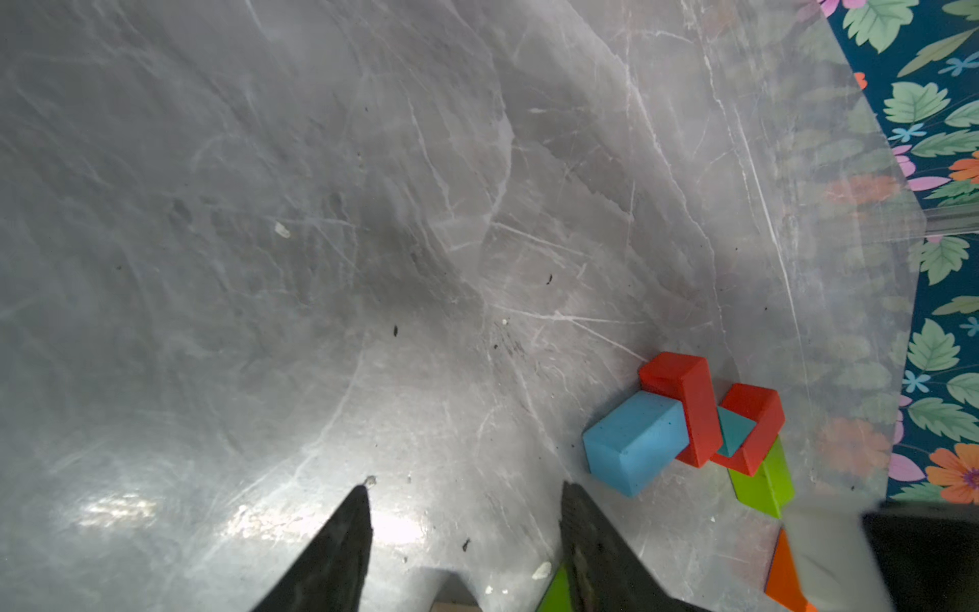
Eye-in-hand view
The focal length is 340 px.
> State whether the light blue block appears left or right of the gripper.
right
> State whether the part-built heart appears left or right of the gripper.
right
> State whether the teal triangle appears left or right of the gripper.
right
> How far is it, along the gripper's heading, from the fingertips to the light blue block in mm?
73 mm
